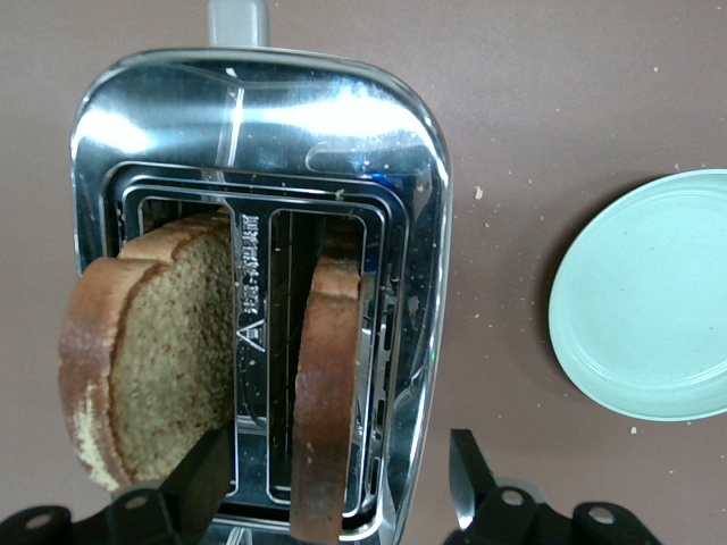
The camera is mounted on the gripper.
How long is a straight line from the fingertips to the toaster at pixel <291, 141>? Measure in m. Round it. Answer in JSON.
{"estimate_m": 0.11}
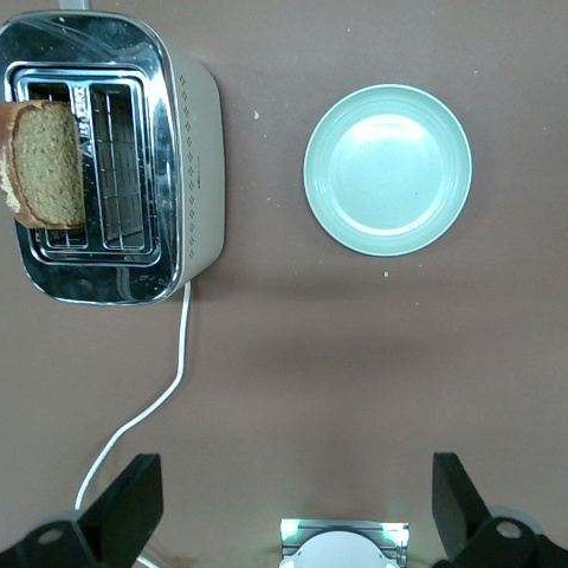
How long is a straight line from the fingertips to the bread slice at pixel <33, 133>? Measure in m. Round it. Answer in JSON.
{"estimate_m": 0.35}
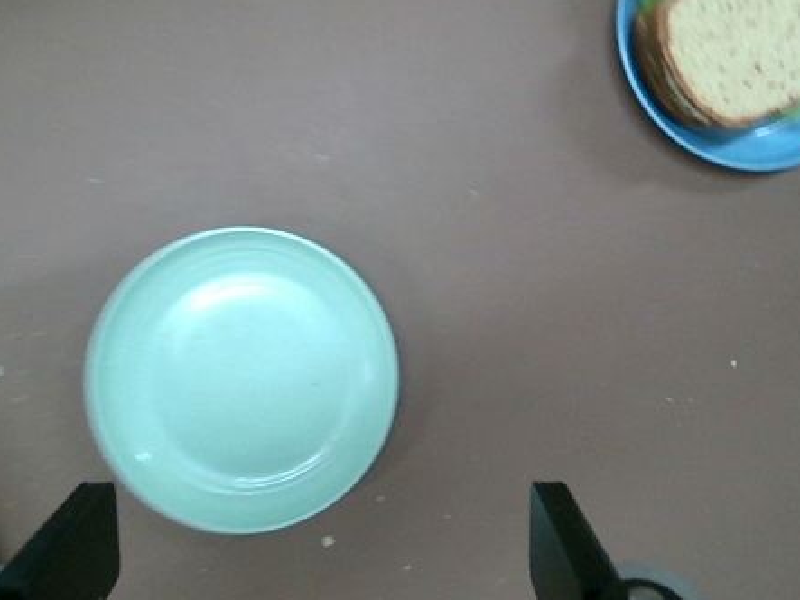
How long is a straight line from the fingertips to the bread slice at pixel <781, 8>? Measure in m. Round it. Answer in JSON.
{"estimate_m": 0.45}
